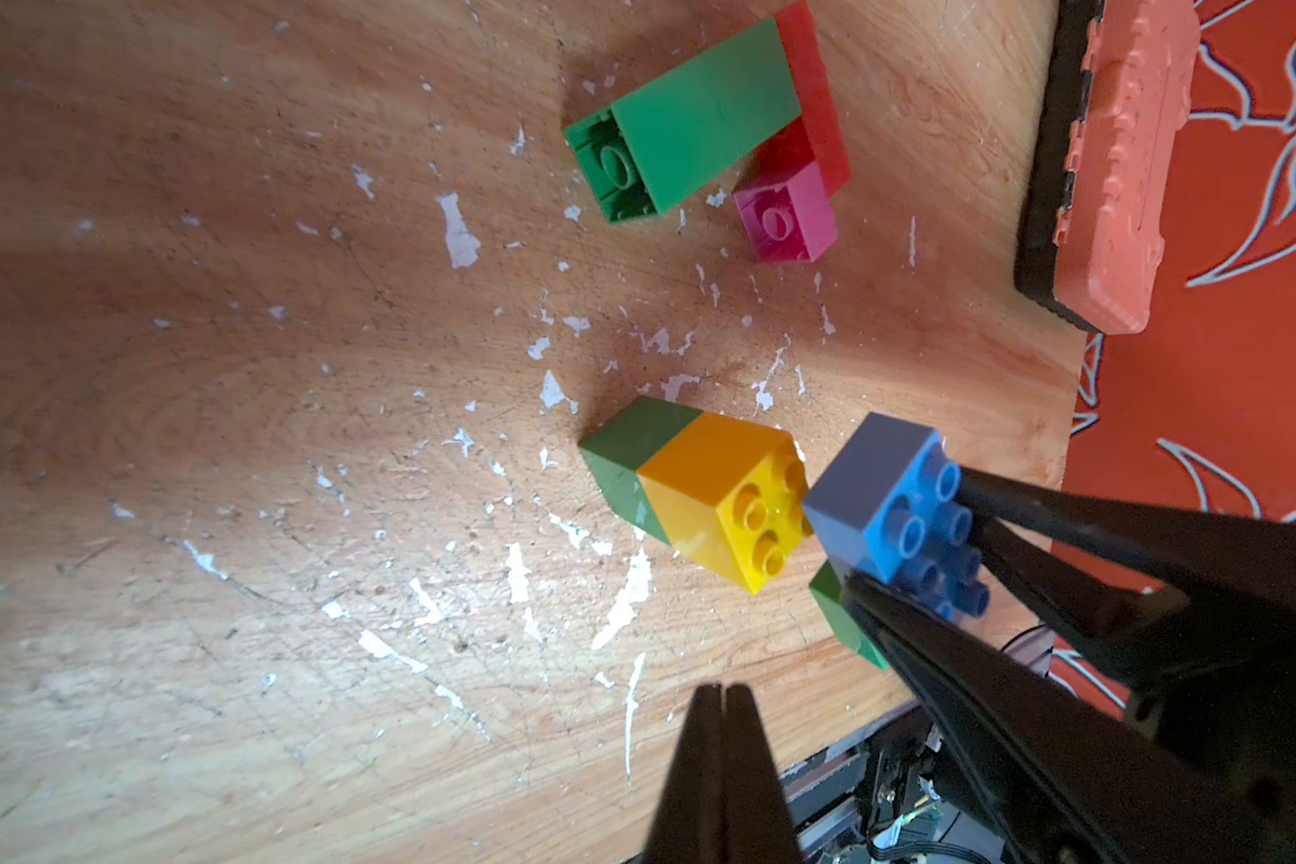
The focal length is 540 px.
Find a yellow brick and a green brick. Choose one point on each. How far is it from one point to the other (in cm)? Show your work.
Yellow brick: pixel (724, 485), depth ≈ 14.2 cm
Green brick: pixel (682, 127), depth ≈ 16.3 cm
Gap in the image plane ≈ 10.0 cm
Depth gap = 16.3 - 14.2 = 2.1 cm
Straight-line distance = √(gap in the image plane² + depth gap²) = √(10.0² + 2.1²) = 10.2 cm
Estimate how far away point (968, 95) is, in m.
0.335
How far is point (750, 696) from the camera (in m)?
0.087
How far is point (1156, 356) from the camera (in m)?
0.586
